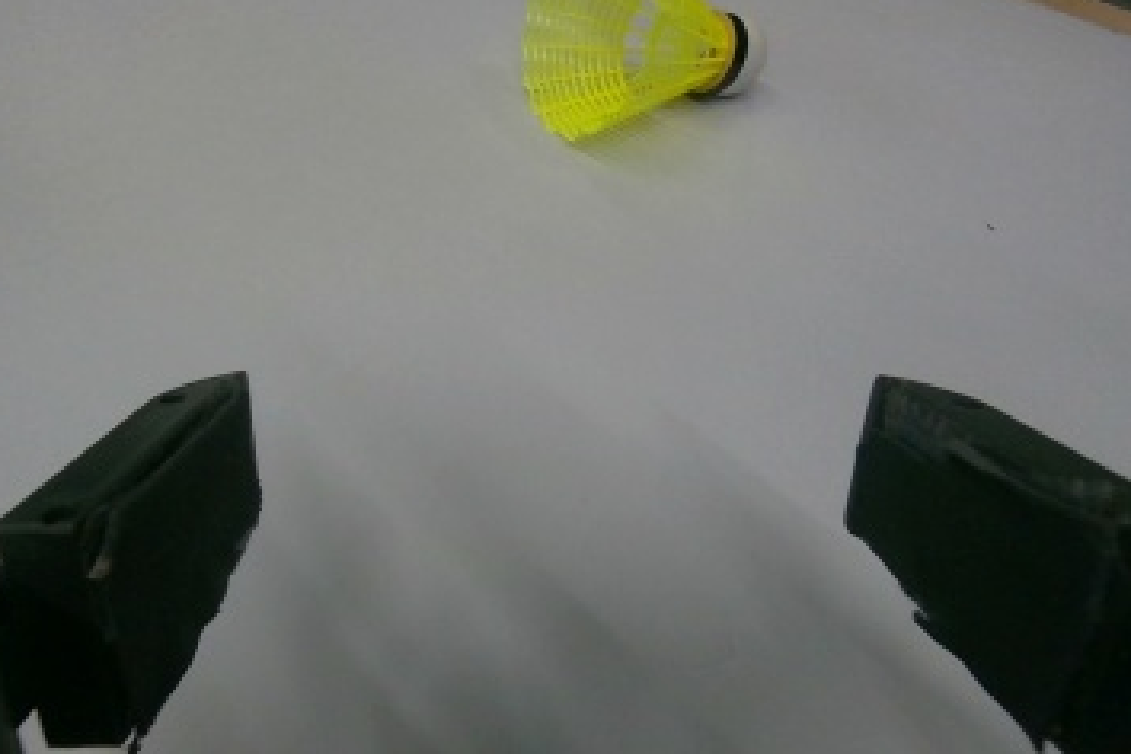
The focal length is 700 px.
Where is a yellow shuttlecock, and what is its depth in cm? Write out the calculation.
Position in the image: (630, 46)
Opposite edges: (525, 63), (761, 63)
Size in pixels = 761 - 525 = 236 px
Actual size ~ 8.3 cm
Distance = focal length * actual size / size in pixels = 700 * 8.3 / 236 = 24.6 cm
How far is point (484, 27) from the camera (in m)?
0.273
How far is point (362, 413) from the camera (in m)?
0.160
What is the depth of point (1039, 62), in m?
0.282
